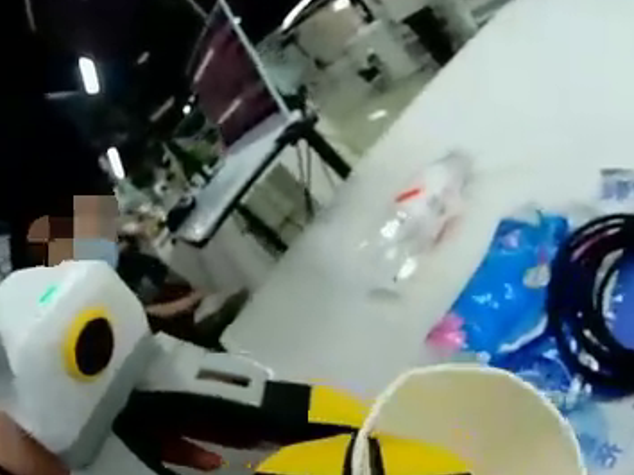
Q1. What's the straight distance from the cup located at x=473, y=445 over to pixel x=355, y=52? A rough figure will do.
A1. 4428 millimetres

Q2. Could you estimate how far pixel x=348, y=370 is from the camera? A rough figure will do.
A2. 323 millimetres

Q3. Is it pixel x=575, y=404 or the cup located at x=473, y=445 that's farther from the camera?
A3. pixel x=575, y=404

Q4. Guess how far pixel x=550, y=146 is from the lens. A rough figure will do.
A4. 329 millimetres

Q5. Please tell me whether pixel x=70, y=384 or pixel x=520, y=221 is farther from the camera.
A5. pixel x=520, y=221

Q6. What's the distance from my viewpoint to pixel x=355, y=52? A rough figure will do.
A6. 3940 millimetres

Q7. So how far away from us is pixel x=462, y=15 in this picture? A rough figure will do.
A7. 2397 millimetres

